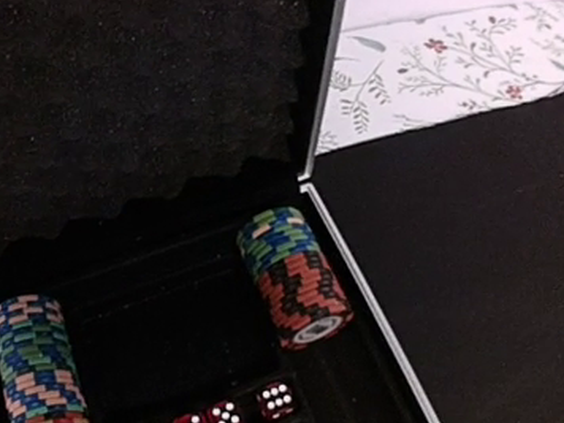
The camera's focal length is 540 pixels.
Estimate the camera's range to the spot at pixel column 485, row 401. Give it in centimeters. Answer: 27.5
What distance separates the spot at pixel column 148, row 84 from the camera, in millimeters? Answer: 203
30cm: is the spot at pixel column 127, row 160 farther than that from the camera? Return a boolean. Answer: false
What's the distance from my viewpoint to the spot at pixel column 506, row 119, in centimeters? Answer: 38.2
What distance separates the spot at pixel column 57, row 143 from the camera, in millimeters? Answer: 208
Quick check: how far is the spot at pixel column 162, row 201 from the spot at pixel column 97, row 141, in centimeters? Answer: 6.9
